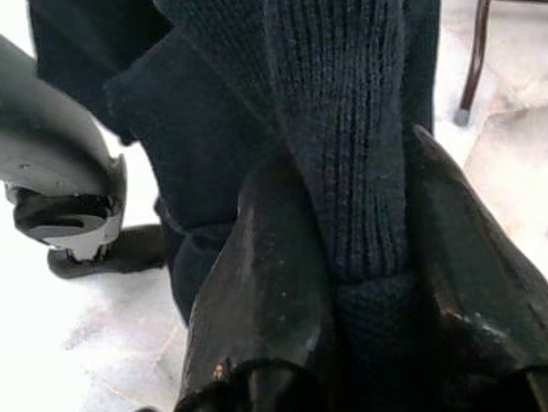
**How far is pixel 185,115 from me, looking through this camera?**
114 mm

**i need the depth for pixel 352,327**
61 mm

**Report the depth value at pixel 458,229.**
61 mm

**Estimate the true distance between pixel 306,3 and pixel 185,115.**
57 mm

